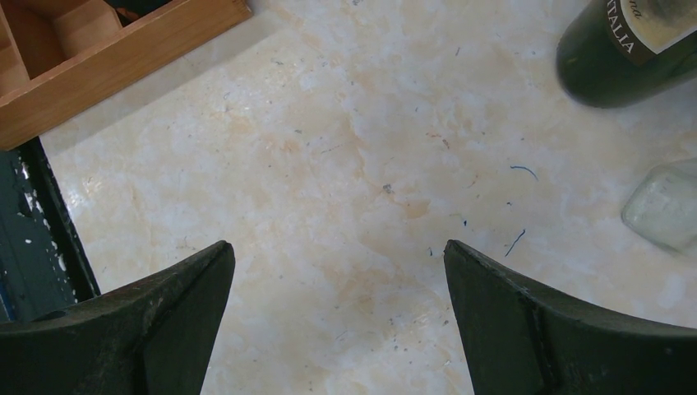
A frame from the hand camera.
Point (x=119, y=101) vs point (x=468, y=155): how much deeper into the scene is the first? Answer: 42 millimetres.
Does point (x=185, y=236) sit beyond the 400 millimetres mark from the camera? (Y/N) Answer: N.
How far is point (x=451, y=71) from where the picture was taken? Answer: 275 millimetres.
Compute the depth of point (x=556, y=40) in camera coordinates. Answer: 266 millimetres.
Point (x=556, y=283) — depth? Answer: 259 millimetres.
I'd like the distance from the camera to point (x=600, y=155). Answer: 258 millimetres.
